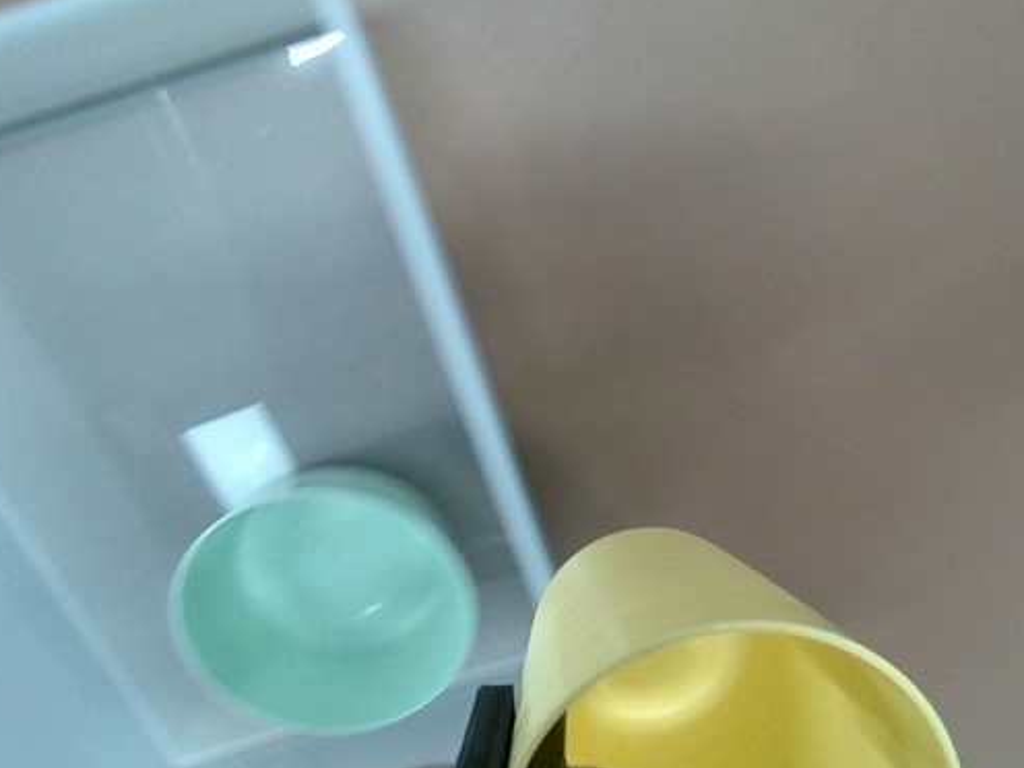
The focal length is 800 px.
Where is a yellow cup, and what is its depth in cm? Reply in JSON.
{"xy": [698, 680], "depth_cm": 21.0}
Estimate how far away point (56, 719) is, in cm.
35.1
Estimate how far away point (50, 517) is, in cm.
34.8
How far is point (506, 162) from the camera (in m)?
0.310
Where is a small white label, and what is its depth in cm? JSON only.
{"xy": [240, 453], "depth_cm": 34.5}
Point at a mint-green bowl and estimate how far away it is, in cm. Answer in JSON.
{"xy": [323, 605], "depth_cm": 38.2}
